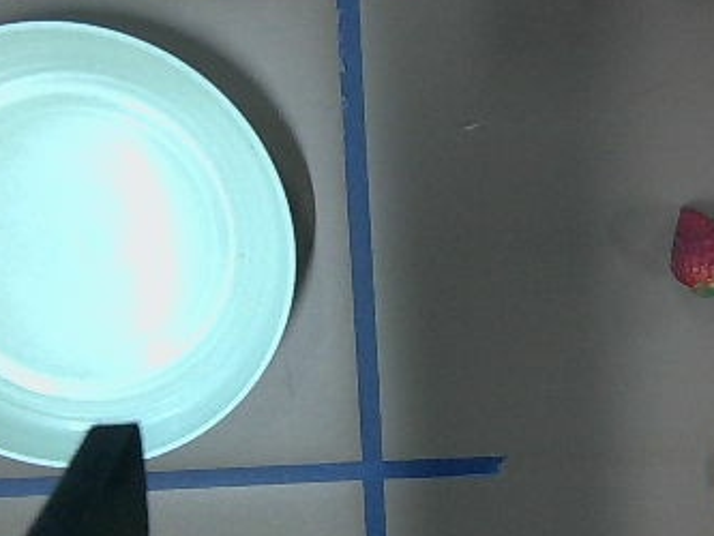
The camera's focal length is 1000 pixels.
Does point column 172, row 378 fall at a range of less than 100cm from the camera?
yep
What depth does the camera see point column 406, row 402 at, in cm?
47.5cm
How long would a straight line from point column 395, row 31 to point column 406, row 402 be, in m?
0.172m
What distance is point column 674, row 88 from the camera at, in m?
0.427m
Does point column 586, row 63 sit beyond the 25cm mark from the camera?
yep
